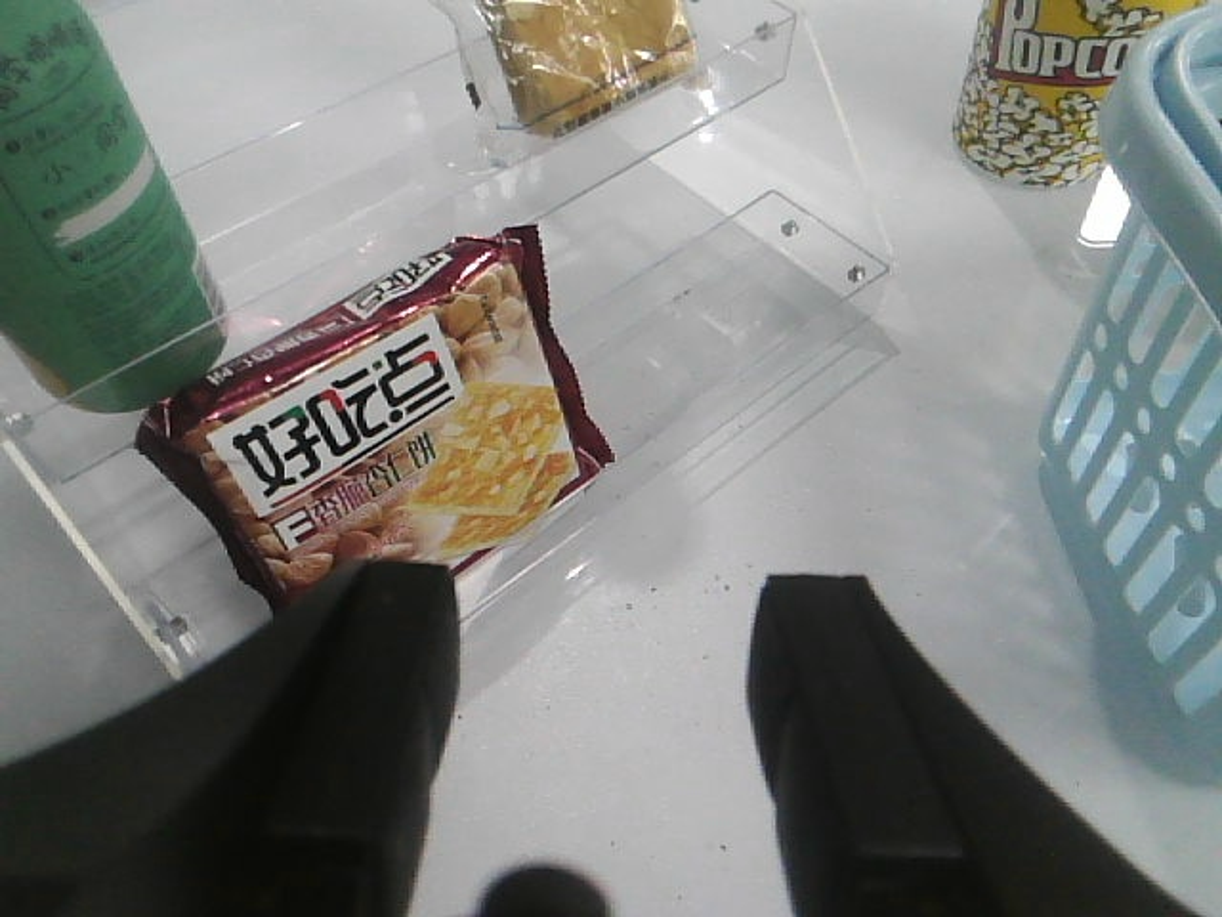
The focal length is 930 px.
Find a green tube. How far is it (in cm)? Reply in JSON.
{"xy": [86, 211], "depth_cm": 26.0}
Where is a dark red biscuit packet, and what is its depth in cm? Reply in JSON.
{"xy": [390, 430], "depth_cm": 31.7}
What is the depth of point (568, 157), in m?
0.378
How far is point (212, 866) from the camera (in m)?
0.072
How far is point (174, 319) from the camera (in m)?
0.303
